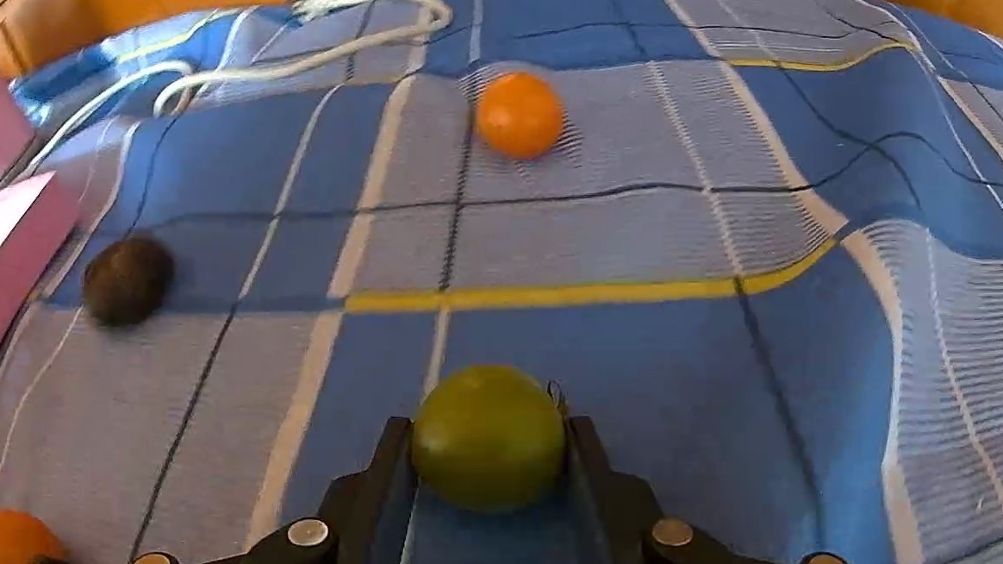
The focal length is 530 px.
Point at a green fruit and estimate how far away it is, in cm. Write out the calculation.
Position in the image: (487, 433)
Endpoints: (412, 438), (563, 438)
Apparent size = 563 - 412 = 151 px
True size ≈ 3.2 cm
Depth = focal length × true size / apparent size = 530 × 3.2 / 151 = 11.2 cm
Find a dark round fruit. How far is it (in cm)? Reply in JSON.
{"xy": [127, 277], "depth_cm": 16.8}
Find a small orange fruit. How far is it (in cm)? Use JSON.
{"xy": [520, 117], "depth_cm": 19.5}
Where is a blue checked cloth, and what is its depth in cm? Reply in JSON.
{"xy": [841, 277], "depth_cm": 12.4}
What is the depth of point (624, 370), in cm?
13.8
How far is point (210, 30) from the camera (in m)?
0.368
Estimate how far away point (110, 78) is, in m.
0.397
